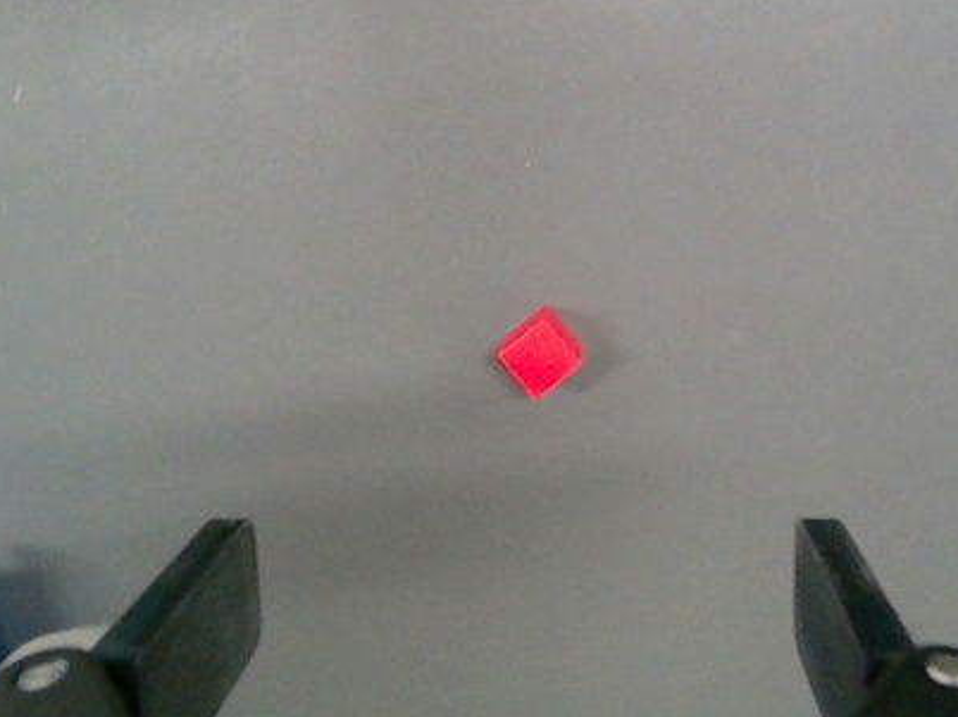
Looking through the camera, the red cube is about 54.4 centimetres away.
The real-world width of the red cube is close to 4.1 centimetres.
